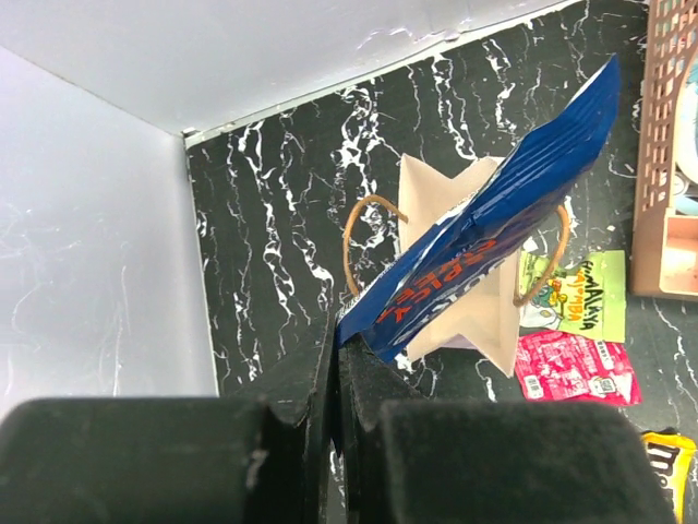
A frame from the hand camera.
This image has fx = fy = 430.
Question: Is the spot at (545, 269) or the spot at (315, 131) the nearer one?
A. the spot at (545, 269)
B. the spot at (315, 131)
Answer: A

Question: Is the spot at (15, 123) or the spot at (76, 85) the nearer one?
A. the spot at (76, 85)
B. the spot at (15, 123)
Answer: B

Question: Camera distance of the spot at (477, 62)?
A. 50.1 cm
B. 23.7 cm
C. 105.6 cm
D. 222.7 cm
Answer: A

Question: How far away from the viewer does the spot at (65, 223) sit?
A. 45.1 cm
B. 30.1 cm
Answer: A

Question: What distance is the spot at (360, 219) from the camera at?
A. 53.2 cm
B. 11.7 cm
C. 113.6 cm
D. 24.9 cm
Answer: A

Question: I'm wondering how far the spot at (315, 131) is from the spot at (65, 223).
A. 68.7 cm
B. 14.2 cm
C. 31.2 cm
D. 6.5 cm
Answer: C

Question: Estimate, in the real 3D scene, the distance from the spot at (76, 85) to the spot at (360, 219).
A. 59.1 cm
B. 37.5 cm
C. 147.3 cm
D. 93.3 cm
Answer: B

